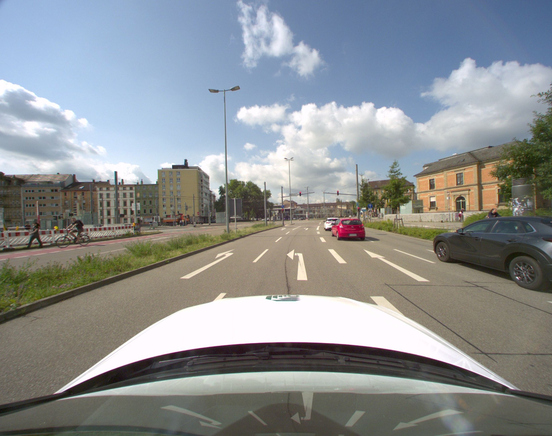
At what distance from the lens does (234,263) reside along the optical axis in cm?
689

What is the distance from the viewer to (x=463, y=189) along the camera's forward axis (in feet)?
138

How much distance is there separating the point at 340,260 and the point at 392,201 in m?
13.8

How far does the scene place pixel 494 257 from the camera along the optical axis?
199 inches

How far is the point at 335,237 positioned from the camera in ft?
49.1

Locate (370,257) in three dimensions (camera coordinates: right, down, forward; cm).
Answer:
(335, 149, 767)

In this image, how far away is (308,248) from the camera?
992cm

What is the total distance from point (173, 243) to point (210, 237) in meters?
3.00

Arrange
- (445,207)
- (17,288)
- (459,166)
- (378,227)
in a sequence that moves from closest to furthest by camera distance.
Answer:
1. (17,288)
2. (378,227)
3. (459,166)
4. (445,207)

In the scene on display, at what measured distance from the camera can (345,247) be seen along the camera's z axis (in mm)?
10374

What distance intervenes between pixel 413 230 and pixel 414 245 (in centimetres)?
488

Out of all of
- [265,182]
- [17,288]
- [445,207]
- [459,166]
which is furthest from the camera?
[445,207]

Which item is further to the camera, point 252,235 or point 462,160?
point 462,160

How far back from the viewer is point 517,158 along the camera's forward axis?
6999mm

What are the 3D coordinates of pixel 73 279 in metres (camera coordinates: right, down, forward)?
(-4.85, 1.46, 4.86)

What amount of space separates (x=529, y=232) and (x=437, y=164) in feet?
186

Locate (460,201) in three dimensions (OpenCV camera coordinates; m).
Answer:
(40.39, -3.40, 46.20)

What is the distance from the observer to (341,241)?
42.2 ft

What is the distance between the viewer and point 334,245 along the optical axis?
10868mm

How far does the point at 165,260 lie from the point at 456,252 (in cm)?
928

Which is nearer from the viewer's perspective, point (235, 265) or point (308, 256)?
point (235, 265)

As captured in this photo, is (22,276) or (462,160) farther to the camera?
(462,160)

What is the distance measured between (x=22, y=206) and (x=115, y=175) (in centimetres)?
9843
